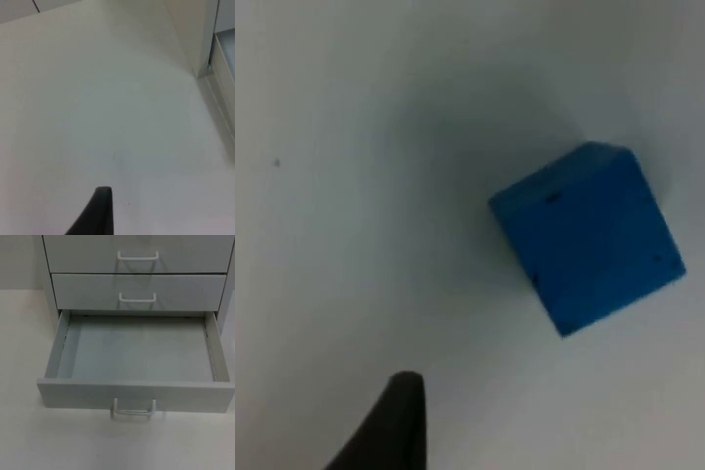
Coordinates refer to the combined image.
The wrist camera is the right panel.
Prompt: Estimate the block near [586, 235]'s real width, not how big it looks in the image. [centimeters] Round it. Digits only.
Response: 5

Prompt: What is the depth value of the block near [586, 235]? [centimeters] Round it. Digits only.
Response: 20

